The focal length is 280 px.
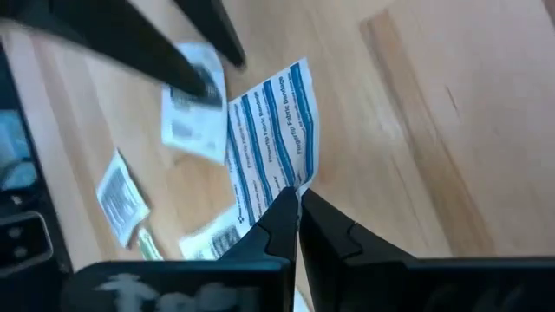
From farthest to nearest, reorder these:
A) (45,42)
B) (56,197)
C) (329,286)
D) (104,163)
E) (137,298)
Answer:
(56,197) → (45,42) → (104,163) → (329,286) → (137,298)

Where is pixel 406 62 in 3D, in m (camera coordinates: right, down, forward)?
(0.041, -0.029, 0.090)

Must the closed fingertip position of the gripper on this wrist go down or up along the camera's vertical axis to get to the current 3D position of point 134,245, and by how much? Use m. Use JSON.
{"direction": "down", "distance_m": 0.045}

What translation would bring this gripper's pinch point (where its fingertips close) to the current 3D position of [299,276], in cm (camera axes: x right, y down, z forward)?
(0.0, 3.5, 1.4)

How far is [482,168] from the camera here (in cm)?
8.3

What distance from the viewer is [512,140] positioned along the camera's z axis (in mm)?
78

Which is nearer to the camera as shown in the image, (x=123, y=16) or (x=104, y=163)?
(x=123, y=16)

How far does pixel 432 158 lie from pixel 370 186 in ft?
0.073

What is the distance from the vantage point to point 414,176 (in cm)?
9.3

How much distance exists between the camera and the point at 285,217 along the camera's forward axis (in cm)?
7.9

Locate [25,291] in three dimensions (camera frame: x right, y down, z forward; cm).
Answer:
(-21.8, 11.9, 24.4)

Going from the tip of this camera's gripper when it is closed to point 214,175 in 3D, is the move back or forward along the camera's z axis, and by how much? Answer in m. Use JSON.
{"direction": "forward", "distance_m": 0.035}

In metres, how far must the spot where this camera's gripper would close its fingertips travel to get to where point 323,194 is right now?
0.009

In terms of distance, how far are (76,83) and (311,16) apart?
198mm

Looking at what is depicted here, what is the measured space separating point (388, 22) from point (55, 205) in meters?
0.317

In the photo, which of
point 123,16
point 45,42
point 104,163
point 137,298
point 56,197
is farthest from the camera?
point 56,197

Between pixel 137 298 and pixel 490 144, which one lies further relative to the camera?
pixel 490 144

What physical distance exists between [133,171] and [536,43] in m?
0.201

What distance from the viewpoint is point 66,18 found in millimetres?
80

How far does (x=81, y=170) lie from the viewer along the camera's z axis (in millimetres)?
228

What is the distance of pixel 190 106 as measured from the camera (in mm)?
147

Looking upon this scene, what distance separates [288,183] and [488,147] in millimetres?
70

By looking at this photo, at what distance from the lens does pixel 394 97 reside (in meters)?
0.093

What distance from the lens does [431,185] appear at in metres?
0.091

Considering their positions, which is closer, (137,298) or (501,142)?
(137,298)

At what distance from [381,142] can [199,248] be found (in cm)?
11.3

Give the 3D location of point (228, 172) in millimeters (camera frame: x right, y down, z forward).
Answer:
(-23, 9, 139)
